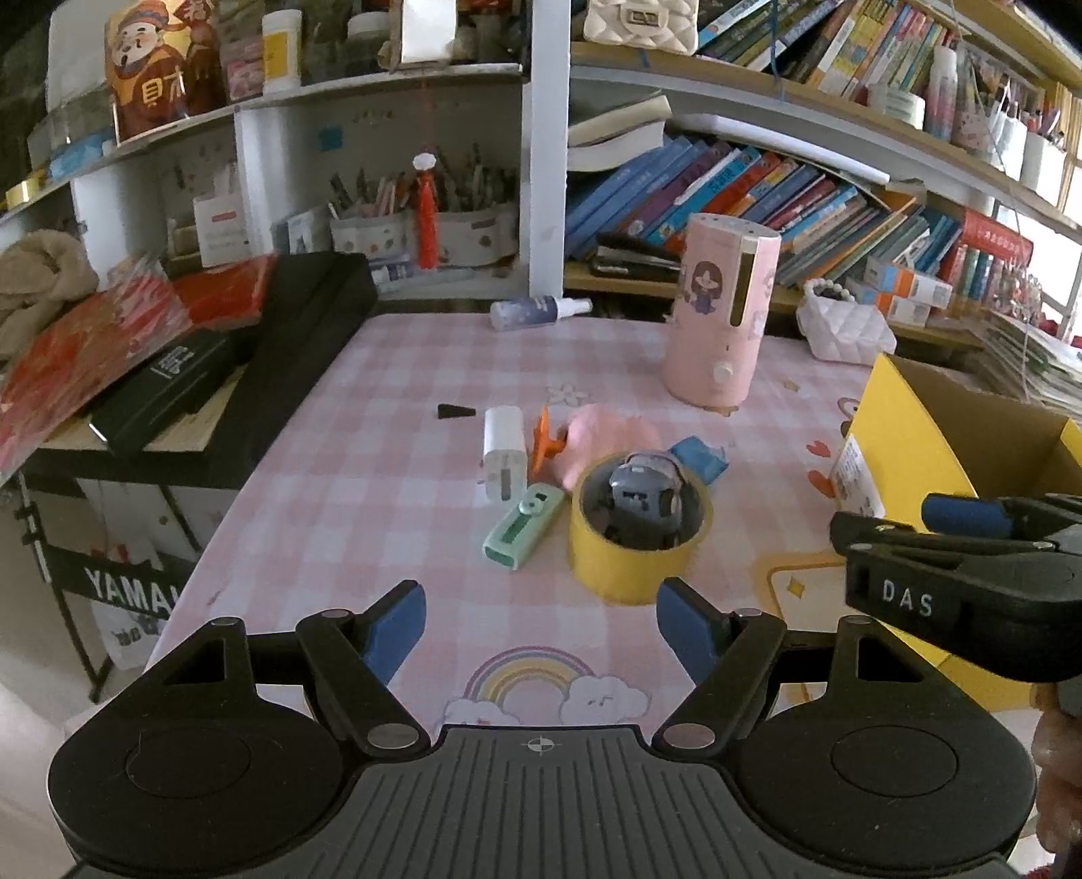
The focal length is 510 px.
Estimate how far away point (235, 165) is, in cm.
55.6
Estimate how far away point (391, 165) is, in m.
0.73
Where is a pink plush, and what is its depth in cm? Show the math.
Location: (599, 431)
Edge pixels: (553, 460), (642, 417)
Size in the image = sqrt((642 - 553)^2 + (460 - 417)^2) = 99 px
Physical size ≈ 7.0 cm
Depth = focal length * physical size / size in the image = 510 * 7.0 / 99 = 36.1 cm
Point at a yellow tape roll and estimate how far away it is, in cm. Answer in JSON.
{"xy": [621, 575], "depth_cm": 26.9}
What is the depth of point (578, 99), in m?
0.63
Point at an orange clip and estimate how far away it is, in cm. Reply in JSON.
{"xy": [546, 447], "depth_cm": 33.5}
